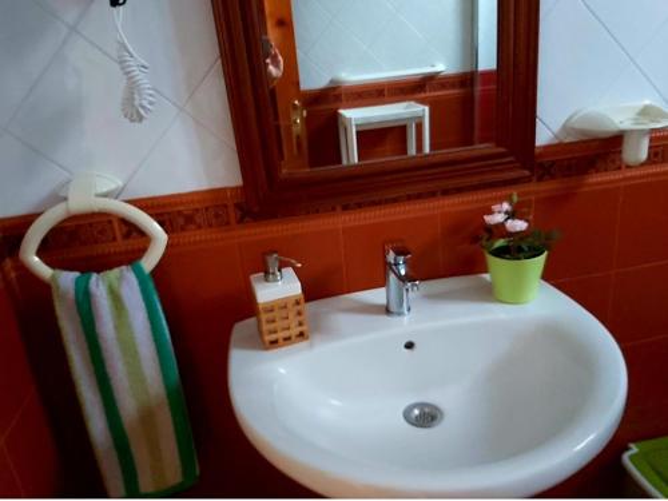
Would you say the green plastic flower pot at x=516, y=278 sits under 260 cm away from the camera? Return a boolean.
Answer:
True
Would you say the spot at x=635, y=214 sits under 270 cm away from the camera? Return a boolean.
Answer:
True
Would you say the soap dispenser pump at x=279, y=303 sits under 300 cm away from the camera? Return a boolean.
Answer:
True
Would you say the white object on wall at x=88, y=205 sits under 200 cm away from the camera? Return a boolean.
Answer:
True
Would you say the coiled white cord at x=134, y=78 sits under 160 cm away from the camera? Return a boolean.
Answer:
True
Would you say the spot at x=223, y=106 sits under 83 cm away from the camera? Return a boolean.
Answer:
False
